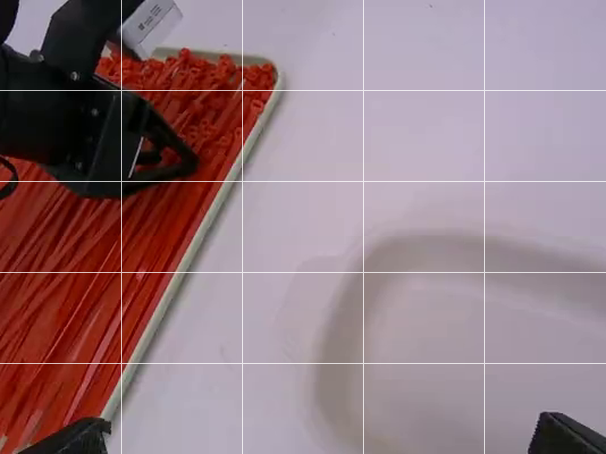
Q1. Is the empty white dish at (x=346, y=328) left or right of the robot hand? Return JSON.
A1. {"estimate": "right"}

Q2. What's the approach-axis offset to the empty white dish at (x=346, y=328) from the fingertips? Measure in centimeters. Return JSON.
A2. {"estimate_cm": 15.0}

